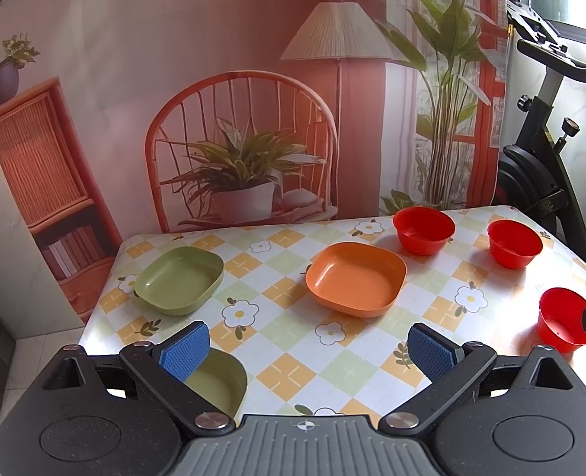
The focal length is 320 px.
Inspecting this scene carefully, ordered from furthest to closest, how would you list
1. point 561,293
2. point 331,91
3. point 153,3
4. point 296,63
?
point 331,91 → point 296,63 → point 153,3 → point 561,293

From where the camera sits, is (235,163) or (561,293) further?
(235,163)

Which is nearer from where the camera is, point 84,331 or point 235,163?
point 84,331

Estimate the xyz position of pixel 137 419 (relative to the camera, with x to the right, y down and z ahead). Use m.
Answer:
(-0.034, 0.038, 0.056)

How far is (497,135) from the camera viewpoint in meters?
0.775

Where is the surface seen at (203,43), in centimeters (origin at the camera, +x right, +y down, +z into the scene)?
(-17.0, -36.4, 51.0)

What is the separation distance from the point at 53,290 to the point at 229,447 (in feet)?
4.429

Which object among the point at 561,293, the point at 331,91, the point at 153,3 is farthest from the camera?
the point at 331,91

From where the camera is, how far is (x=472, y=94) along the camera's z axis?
69.5 cm

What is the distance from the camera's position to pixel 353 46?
0.578 m

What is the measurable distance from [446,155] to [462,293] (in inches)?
17.94

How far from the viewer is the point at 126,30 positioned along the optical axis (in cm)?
45.3

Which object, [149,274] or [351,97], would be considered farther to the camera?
[351,97]

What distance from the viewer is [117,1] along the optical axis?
1.350ft

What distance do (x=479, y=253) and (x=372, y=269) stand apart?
230 millimetres

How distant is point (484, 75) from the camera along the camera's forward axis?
670mm

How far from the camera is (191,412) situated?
62 millimetres

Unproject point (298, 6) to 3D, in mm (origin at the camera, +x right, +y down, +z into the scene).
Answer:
(5, -446, 507)

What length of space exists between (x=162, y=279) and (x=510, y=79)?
1425 millimetres

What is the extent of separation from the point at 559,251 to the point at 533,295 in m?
0.192

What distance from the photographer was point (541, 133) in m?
0.717

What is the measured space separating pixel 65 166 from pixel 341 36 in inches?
25.34

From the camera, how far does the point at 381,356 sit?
0.410 m
